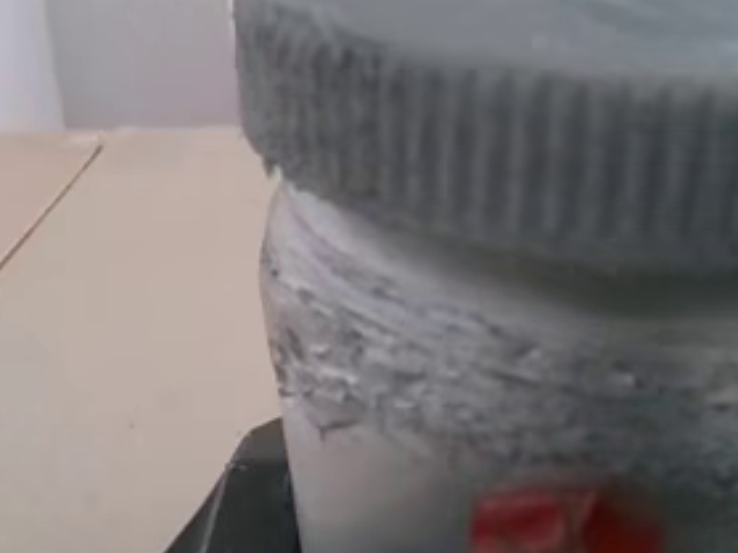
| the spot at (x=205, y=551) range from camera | 6.9 cm |
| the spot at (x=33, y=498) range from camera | 33.9 cm |
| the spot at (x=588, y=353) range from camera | 5.3 cm |
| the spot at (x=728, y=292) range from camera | 5.2 cm |
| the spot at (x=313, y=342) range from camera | 5.9 cm |
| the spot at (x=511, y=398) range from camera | 5.4 cm |
